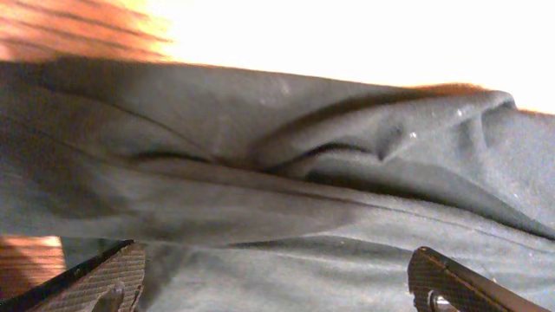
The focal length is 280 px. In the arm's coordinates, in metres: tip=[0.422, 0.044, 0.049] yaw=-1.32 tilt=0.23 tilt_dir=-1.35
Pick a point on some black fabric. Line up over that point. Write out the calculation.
Black fabric: at (280, 178)
Where the gripper would land: (252, 176)
Offset right in the picture ≈ 0.015 m
Offset up in the picture ≈ -0.004 m
Picture right, in the arm's axes = (cos(yaw), sin(yaw)) = (cos(-1.32), sin(-1.32)) = (0.248, -0.969)
Picture up, in the arm's axes = (-sin(yaw), cos(yaw)) = (0.969, 0.248)
Move = offset right · picture right + offset up · picture up = 0.015 · (0.248, -0.969) + (-0.004) · (0.969, 0.248) = (0.000, -0.016) m
Target = tip + move = (0.422, 0.044) + (0.000, -0.016) = (0.422, 0.028) m
Distance to move = √(0.000² + (-0.016)²) = 0.016 m
Already lined up (within 0.02 m)? 0.016 < 0.02, so yes
